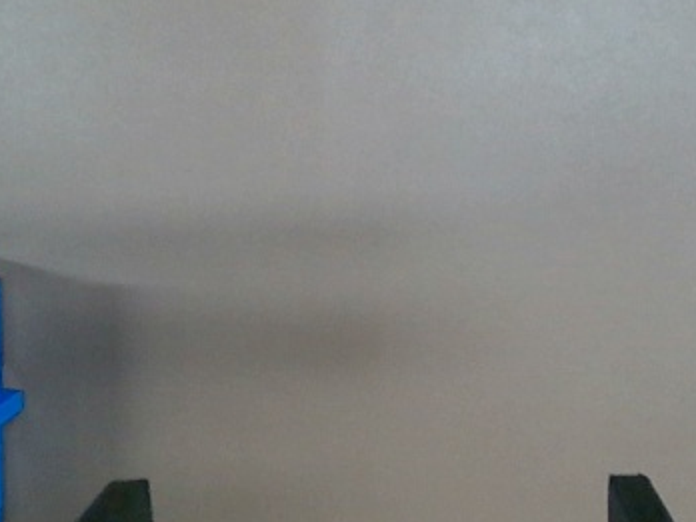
distance from the surface at (433,505) to the surface at (1,111) is roughly 0.49 m
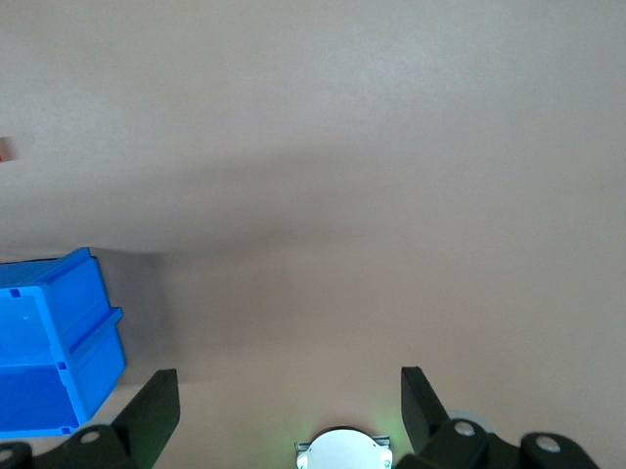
distance from the surface at (281,349) to the surface at (44,69) is roughly 0.57 m
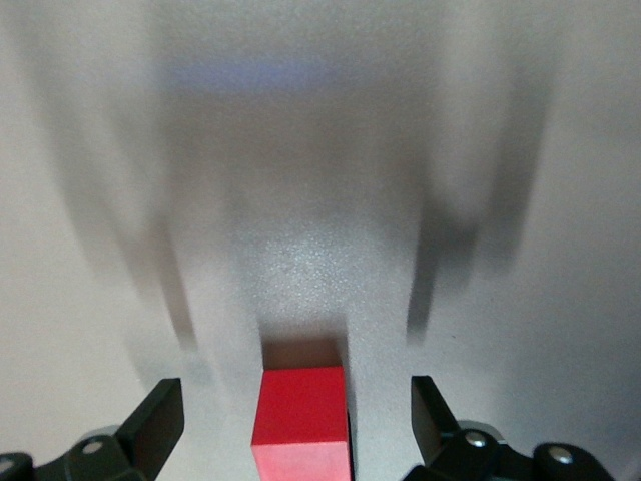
distance from the surface at (281,382) to the surface at (322,434) is roughly 0.03 m
